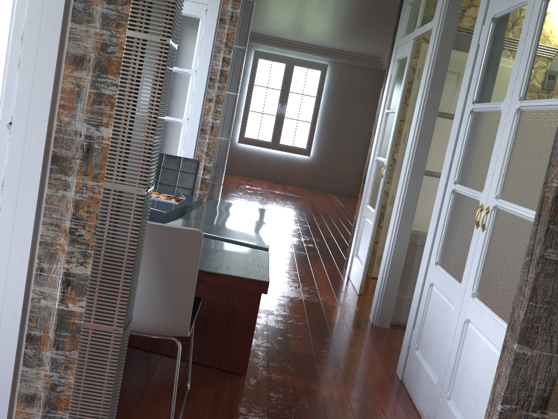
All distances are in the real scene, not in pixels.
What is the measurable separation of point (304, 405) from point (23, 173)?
1783 mm

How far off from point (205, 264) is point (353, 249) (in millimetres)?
2830

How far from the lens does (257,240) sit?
9.47 feet

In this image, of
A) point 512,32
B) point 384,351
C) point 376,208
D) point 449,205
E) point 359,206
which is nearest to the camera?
point 512,32

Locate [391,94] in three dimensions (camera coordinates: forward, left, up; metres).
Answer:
(4.55, -1.01, 1.04)

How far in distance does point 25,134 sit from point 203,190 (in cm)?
317

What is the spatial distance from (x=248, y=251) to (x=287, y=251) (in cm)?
284

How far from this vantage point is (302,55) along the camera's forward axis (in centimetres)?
1068

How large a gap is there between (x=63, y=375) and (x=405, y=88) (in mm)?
3451

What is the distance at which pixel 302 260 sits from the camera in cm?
520

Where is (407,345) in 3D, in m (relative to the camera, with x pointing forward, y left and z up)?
(2.99, -0.74, -0.78)

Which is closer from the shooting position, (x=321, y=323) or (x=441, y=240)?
(x=441, y=240)

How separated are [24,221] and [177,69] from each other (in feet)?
10.5

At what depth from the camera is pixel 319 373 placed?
2.92 m

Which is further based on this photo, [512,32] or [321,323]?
[321,323]

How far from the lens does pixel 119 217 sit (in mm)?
1375

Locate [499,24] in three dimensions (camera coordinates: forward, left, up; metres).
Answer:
(2.51, -1.11, 0.93)

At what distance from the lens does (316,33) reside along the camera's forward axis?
913 centimetres

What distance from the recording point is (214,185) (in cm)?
449

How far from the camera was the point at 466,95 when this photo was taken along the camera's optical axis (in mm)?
2734

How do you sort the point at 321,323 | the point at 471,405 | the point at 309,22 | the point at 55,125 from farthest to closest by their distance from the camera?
the point at 309,22, the point at 321,323, the point at 471,405, the point at 55,125

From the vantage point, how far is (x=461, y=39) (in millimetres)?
3534
